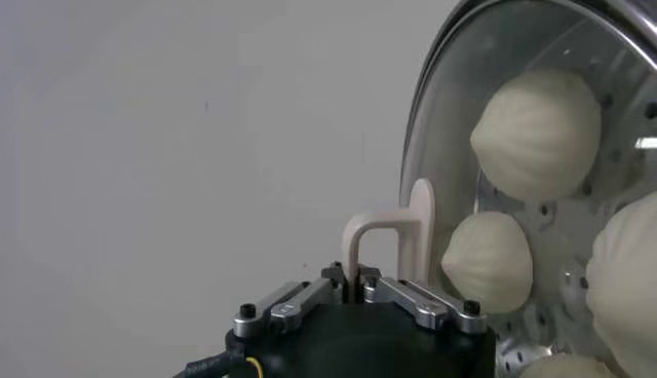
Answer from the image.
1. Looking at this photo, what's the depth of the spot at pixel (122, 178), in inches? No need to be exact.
19
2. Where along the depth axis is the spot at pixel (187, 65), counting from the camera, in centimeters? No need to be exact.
46
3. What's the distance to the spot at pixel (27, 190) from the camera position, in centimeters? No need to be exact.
47
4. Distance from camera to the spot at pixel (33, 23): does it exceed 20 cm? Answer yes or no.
Yes
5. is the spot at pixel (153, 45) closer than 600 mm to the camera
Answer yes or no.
Yes
